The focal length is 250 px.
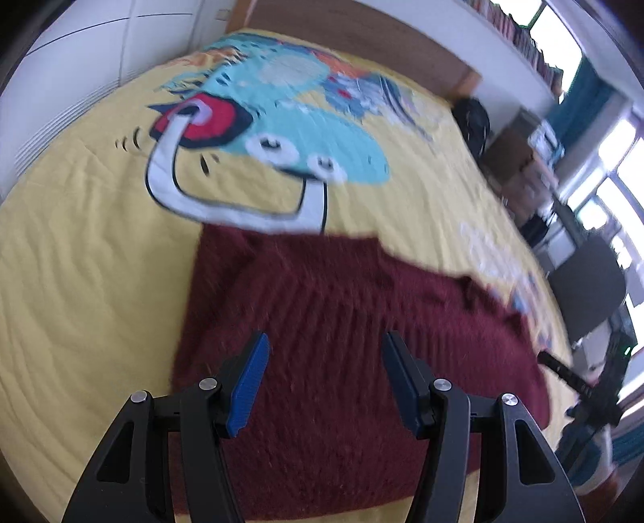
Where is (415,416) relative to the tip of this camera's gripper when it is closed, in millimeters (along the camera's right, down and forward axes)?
(29, 12, -65)

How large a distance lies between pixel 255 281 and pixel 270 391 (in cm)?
8.9

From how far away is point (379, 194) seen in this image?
0.40m

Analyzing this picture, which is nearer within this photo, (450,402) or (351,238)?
(450,402)

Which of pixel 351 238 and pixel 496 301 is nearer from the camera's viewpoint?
pixel 351 238

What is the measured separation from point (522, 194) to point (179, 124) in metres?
2.08

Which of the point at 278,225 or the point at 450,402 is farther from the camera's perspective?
the point at 278,225

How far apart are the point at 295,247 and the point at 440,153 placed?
2.701 ft

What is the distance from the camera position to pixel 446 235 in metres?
0.42

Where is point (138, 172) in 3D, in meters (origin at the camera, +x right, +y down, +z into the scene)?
(-0.232, -0.125, 0.227)

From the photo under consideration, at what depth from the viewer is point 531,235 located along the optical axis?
135.2 centimetres

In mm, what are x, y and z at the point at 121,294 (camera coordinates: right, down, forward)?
(-174, 19, 160)

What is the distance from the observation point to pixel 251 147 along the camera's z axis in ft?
1.12

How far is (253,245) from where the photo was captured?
0.722 feet

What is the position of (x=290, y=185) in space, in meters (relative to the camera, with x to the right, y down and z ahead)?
(-0.045, -0.117, 0.320)

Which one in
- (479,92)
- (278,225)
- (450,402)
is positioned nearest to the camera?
(450,402)

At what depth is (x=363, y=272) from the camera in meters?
0.25

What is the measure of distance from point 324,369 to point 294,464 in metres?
0.08

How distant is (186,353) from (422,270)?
282mm

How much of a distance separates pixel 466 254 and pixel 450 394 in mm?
428

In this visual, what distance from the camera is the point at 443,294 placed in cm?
29.3

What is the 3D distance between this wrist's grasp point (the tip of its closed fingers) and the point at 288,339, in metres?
0.06

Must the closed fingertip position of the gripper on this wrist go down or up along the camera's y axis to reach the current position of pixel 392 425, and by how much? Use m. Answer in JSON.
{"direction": "down", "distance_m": 0.095}

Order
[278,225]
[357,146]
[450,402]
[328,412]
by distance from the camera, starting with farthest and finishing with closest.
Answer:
[357,146] > [278,225] > [328,412] > [450,402]

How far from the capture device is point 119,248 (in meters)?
0.18

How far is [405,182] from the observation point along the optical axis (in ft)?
1.55

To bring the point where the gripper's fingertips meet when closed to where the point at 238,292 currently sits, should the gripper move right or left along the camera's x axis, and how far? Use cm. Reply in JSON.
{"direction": "left", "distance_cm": 6.7}
